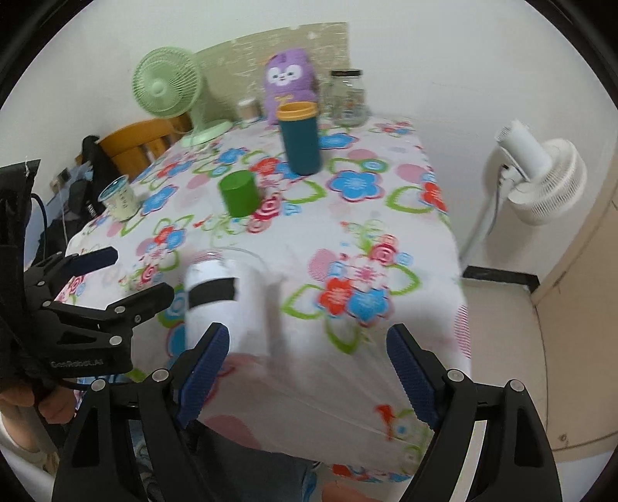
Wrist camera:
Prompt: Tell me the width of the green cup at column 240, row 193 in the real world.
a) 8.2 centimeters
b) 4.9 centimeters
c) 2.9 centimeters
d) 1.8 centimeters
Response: b

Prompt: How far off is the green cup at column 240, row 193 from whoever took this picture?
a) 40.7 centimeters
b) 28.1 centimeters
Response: b

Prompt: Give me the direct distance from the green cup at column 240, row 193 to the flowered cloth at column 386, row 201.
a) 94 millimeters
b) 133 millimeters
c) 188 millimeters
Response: c

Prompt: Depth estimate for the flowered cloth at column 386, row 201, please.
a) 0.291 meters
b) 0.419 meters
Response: a

